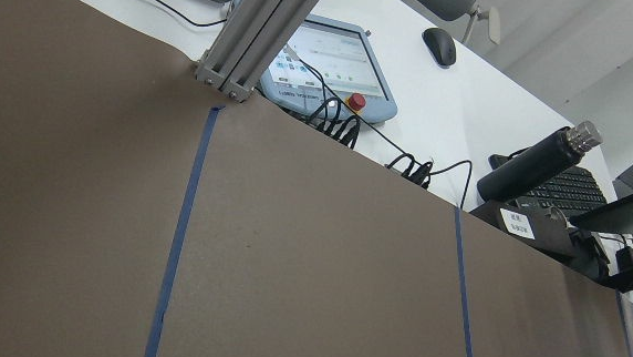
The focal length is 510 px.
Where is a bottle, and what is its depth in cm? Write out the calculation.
Pixel: (560, 150)
Endpoints: (530, 147), (548, 179)
Apparent span = √((548 − 530)² + (179 − 147)²) = 37 px
True span ≈ 6.7 cm
Distance = focal length × true span ÷ apparent span = 510 × 6.7 ÷ 37 = 92.4 cm
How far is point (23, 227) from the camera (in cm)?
42.2
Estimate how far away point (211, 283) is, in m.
0.492
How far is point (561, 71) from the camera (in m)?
2.183
